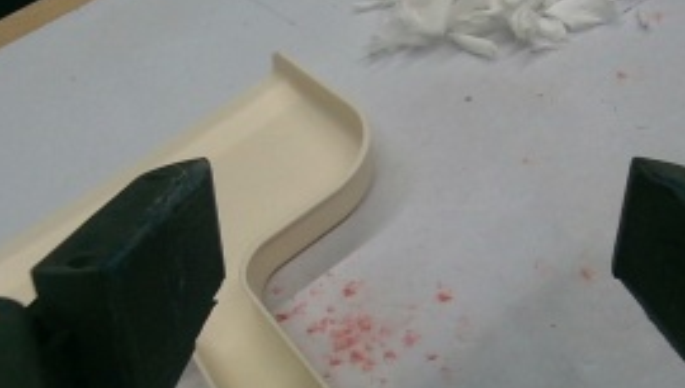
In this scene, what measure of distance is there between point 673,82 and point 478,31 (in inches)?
3.54

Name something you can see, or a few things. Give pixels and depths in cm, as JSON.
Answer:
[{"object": "dustpan", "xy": [285, 163], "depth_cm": 23.5}]

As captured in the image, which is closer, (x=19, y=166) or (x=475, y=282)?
(x=475, y=282)

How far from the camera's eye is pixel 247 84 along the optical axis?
28.0 cm

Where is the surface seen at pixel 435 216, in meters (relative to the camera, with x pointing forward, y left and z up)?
(0.198, -0.034, -0.008)

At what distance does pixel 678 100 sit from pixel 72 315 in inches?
8.64

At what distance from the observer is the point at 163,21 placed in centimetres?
34.2

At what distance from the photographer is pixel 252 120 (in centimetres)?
26.0

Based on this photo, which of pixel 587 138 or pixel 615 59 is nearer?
pixel 587 138

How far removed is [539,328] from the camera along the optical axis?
16.1 cm

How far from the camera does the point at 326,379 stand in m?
0.167

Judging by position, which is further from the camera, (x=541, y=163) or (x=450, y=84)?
(x=450, y=84)

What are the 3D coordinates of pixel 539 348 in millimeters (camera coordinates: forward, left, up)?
(156, -58, -46)

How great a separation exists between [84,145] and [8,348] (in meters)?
0.234

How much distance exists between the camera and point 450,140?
0.726ft

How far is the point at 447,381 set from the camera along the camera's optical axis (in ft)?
0.514

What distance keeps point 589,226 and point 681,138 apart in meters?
0.054

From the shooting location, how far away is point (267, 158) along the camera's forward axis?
0.788 feet
